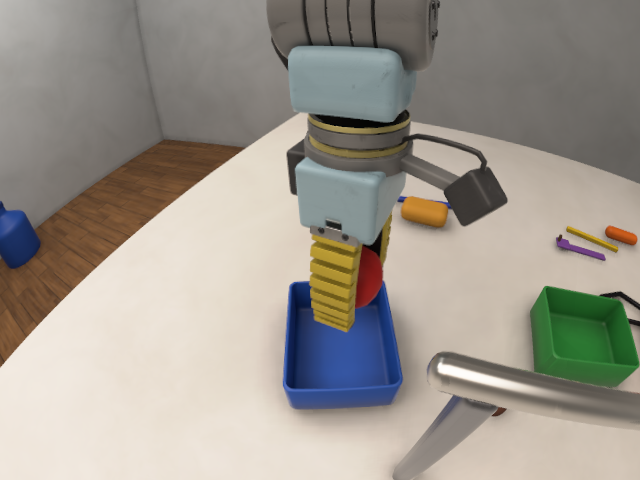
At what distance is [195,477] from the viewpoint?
0.27m

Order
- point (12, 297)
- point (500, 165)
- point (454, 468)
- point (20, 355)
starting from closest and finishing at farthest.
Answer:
point (454, 468) < point (20, 355) < point (500, 165) < point (12, 297)

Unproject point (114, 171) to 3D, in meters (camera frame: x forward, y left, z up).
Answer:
(2.595, 1.909, 0.636)

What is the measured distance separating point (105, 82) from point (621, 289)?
336.7 cm

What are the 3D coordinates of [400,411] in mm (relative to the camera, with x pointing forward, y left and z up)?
(322, -89, -190)

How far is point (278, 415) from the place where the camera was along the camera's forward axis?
326 millimetres

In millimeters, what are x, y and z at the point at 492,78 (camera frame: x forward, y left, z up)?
(1570, -1004, 940)

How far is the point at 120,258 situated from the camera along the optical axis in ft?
1.76

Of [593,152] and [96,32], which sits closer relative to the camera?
[593,152]

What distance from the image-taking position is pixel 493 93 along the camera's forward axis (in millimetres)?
1622

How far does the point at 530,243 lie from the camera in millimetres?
522

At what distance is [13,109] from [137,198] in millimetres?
1287

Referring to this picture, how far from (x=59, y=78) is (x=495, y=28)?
10.095 feet

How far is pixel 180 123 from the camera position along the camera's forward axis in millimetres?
2851

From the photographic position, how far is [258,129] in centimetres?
253.0

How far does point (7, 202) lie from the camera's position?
1.68 meters

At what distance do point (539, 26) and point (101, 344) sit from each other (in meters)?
2.19

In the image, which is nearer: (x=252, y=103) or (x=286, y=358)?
(x=286, y=358)

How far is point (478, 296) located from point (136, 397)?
0.49 metres

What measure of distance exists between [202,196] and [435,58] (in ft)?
5.46

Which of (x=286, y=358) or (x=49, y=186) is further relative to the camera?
(x=49, y=186)

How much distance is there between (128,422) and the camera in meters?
0.31

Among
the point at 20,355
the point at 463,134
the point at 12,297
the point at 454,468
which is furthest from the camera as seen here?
the point at 12,297
